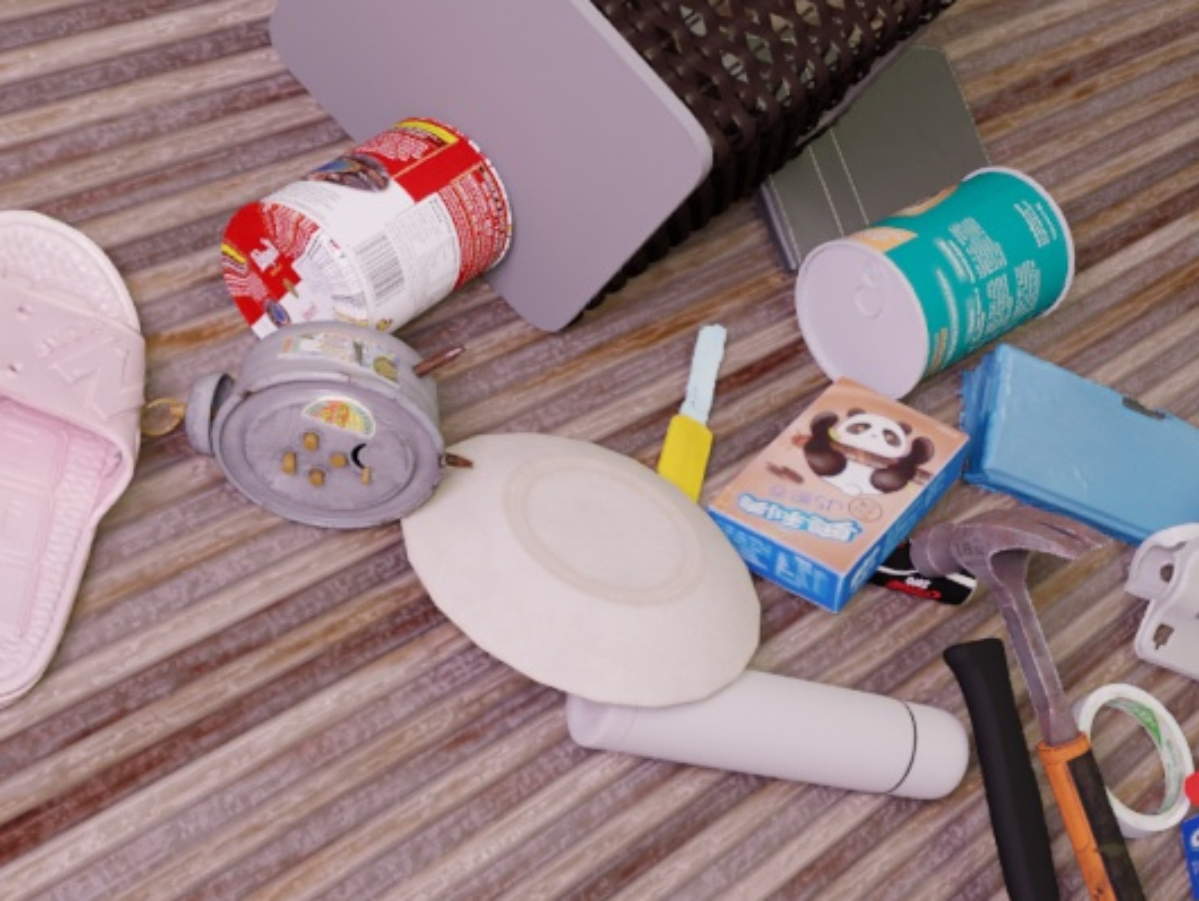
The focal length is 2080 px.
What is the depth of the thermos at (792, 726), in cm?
107.7
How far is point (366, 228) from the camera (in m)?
0.982
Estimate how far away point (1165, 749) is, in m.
1.242
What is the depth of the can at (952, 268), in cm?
125.1
